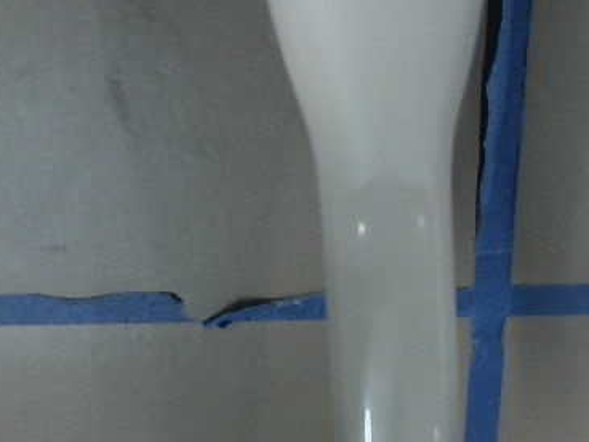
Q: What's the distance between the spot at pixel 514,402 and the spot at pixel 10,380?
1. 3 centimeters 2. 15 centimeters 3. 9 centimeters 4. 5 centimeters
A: 2. 15 centimeters
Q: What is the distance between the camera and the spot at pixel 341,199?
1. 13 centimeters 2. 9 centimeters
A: 1. 13 centimeters
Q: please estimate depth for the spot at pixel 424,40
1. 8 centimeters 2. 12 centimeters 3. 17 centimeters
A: 2. 12 centimeters
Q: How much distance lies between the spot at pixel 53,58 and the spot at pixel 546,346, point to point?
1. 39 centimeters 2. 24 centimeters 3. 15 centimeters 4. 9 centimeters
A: 3. 15 centimeters
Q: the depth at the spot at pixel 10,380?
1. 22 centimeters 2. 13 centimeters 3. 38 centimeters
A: 1. 22 centimeters
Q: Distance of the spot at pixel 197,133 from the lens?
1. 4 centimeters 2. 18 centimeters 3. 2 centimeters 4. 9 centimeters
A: 2. 18 centimeters
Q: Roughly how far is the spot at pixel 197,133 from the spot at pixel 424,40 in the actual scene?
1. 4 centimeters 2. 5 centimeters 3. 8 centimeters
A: 3. 8 centimeters
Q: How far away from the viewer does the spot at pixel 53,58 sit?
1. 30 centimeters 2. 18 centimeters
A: 2. 18 centimeters
